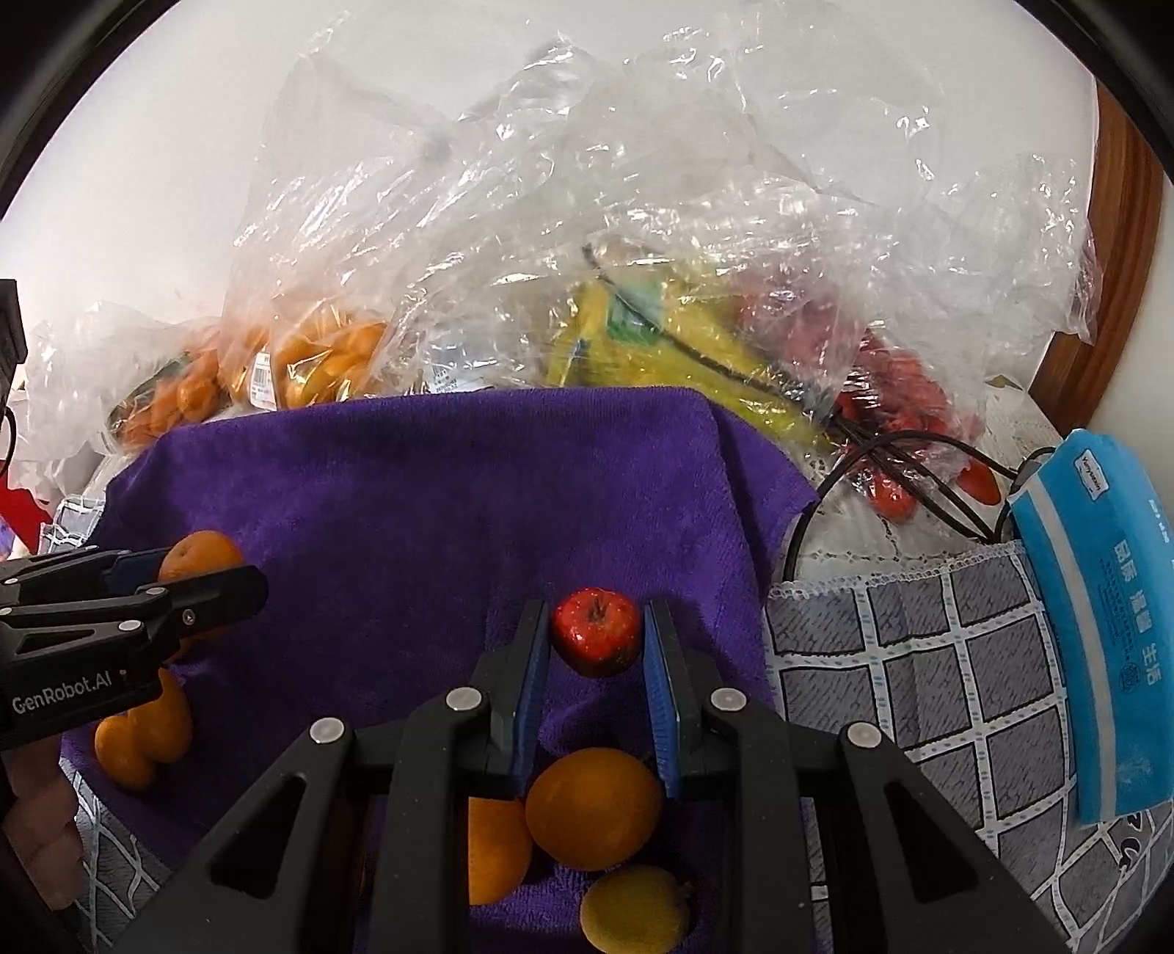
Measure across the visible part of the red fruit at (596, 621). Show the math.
Actual size ≈ 2.3 cm
Edges: (596, 588), (596, 677)
Size in the image = 677 - 588 = 89 px
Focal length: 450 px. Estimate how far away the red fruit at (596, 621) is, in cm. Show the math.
Depth = focal length × actual size / size in the image = 450 × 2.3 / 89 = 11.6 cm
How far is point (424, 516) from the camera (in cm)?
17.9
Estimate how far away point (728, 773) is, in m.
0.06
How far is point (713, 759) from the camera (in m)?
0.07
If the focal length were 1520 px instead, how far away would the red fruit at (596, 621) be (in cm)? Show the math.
Depth = focal length × actual size / size in the image = 1520 × 2.3 / 89 = 39.3 cm
